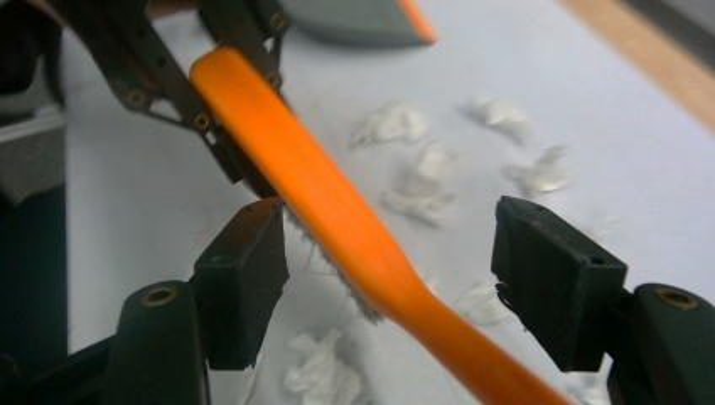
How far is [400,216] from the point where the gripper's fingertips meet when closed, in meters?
0.152

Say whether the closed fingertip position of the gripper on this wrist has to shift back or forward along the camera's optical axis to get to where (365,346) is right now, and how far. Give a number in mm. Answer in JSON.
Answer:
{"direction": "forward", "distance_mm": 106}

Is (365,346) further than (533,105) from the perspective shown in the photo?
No

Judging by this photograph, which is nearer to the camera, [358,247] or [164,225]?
[358,247]

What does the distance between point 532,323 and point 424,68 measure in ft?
0.989

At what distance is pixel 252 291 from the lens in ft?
0.244

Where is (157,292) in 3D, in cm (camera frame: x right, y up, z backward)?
(-3.7, -1.7, -6.7)

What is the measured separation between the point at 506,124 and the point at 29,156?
143.6cm

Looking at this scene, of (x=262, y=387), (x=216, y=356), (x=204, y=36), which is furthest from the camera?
(x=204, y=36)

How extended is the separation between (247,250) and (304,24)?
332mm

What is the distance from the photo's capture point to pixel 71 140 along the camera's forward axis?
0.949 ft

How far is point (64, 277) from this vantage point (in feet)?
0.793

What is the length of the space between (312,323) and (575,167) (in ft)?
0.763

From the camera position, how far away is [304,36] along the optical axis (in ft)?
1.179

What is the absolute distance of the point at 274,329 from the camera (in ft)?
0.731

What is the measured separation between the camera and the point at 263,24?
5.54 inches

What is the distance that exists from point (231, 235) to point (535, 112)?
1.022 feet

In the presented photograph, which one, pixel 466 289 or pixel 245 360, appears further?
pixel 466 289

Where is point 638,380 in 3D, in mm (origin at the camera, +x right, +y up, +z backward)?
(48, -31, -62)

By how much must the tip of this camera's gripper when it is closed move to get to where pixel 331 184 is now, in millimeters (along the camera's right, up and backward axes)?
(-17, 12, -7)

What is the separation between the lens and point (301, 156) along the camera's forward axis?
121 mm

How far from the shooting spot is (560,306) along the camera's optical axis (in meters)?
0.074

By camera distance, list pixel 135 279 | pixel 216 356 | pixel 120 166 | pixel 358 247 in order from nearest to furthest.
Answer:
pixel 216 356
pixel 358 247
pixel 135 279
pixel 120 166

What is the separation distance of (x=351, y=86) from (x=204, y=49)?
0.147 metres

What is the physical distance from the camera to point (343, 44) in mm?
355

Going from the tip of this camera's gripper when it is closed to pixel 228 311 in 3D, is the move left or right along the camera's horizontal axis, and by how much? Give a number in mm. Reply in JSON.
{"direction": "left", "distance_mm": 33}

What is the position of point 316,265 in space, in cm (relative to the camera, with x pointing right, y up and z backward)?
(-2.7, -4.2, -24.4)
